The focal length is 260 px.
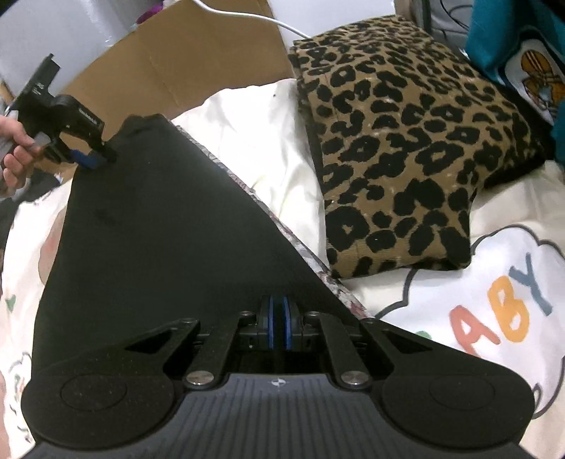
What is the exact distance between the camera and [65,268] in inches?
8.14

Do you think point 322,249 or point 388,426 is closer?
point 388,426

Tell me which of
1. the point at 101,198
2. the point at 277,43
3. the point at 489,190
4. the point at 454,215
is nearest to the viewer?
the point at 454,215

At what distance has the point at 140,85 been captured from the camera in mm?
416

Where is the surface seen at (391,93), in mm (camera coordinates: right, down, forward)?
(87, -115, 170)

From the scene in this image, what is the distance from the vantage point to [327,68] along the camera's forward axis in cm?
19.8

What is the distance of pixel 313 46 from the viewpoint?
235 mm

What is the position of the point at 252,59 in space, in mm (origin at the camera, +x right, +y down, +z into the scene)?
(-48, -308, 370)

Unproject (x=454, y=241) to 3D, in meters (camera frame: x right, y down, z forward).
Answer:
(0.100, 0.001, 0.128)

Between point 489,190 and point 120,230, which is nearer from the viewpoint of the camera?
point 489,190

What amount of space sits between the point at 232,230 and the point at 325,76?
5.88 inches

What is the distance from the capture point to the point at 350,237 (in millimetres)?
154

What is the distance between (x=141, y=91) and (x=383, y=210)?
533mm

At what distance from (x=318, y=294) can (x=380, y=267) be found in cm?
4.0

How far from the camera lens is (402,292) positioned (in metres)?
0.151

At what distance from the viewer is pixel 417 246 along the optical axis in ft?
0.441

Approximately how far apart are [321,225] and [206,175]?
110 mm

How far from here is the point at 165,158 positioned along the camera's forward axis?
25.4 centimetres

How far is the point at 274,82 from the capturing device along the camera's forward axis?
407 millimetres

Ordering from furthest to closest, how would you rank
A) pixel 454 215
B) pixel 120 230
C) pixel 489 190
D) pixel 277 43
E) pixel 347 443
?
pixel 277 43, pixel 120 230, pixel 489 190, pixel 454 215, pixel 347 443

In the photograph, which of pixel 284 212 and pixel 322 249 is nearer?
pixel 322 249

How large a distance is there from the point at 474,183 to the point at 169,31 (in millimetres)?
492

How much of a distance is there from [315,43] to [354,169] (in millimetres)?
191
